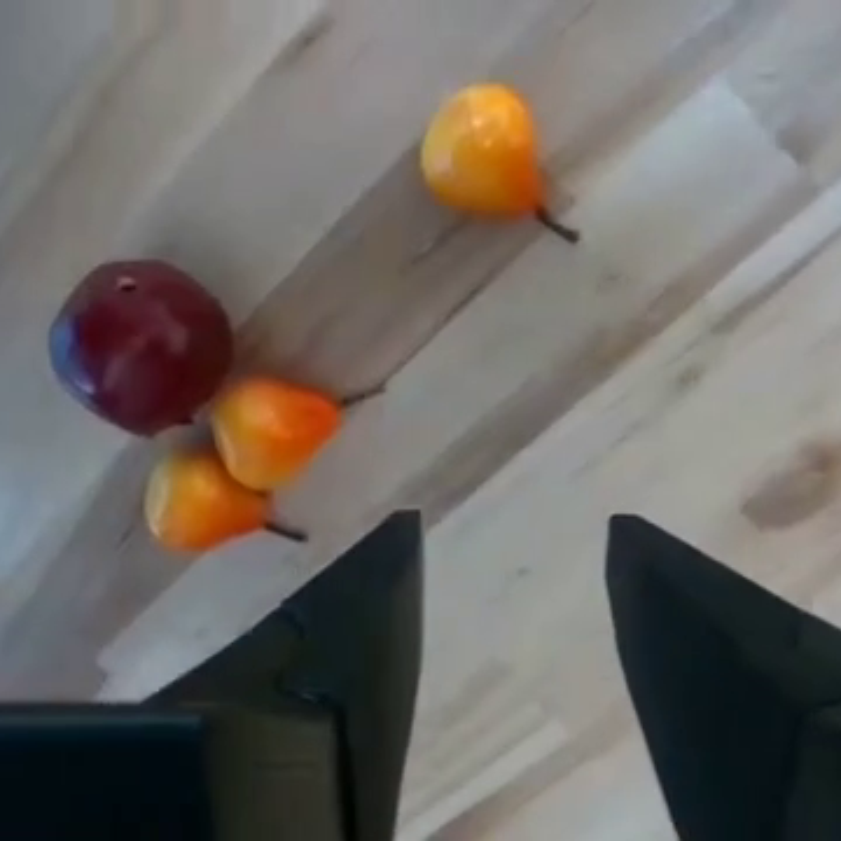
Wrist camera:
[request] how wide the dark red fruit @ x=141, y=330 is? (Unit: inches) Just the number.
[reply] 1.7
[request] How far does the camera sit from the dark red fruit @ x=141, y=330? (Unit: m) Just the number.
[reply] 0.198
